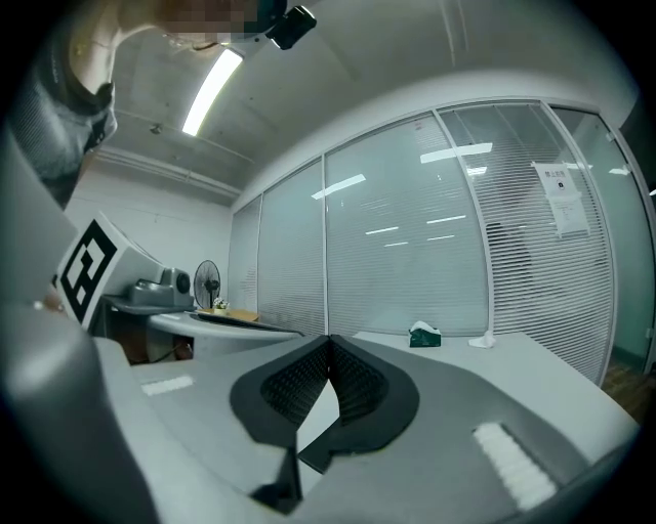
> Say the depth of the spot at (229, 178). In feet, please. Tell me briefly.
The spot at (229, 178) is at a depth of 8.3 ft.
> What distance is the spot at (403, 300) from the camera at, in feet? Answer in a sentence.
Relative to the camera, the spot at (403, 300) sits at a depth of 2.9 ft.
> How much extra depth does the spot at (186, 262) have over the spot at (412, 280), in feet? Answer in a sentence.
The additional distance from the camera to the spot at (186, 262), beyond the spot at (412, 280), is 3.7 ft.
